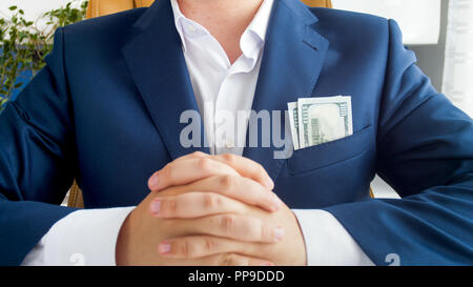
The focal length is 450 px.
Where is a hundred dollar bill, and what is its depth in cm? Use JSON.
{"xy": [324, 120], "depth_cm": 57.2}
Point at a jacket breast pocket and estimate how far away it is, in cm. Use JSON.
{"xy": [330, 151], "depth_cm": 56.5}
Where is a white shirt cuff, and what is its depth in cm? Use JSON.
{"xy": [81, 239], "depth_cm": 44.0}
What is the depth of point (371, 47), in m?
0.607
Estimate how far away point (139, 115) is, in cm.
56.6
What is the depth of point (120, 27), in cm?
63.8
